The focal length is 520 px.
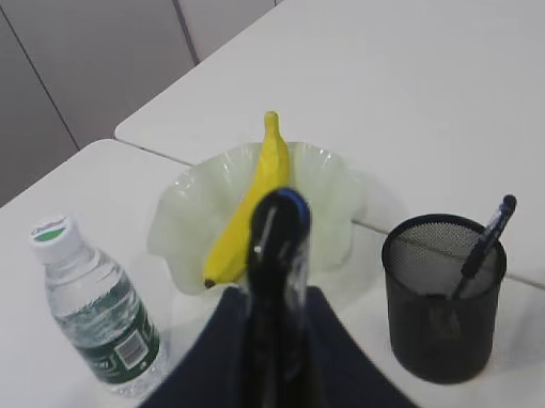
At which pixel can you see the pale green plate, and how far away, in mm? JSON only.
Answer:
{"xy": [188, 224], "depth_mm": 567}

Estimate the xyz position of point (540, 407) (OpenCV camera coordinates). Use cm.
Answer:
(19.3, 14.7, 38.4)

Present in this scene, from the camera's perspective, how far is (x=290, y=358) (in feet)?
0.327

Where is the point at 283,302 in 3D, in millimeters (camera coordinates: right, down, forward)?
(2, 19, 99)

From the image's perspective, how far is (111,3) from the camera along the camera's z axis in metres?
1.338

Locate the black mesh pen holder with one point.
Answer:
(442,298)

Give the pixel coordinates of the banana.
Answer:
(249, 207)

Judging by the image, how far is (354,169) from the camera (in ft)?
2.063

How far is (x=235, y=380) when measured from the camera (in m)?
0.081

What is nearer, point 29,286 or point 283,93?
point 29,286

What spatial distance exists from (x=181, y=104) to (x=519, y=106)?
1.609 feet

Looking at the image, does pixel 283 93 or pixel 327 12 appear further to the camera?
pixel 327 12

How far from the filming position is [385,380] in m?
0.081

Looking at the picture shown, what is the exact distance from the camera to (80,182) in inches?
28.33

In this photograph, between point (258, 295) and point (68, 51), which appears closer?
point (258, 295)

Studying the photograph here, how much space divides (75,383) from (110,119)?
1.097m

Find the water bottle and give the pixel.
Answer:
[96, 310]

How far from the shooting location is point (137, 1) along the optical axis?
138.6 cm

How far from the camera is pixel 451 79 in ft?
2.383

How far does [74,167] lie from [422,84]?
507 mm

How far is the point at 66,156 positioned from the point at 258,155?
3.153 feet
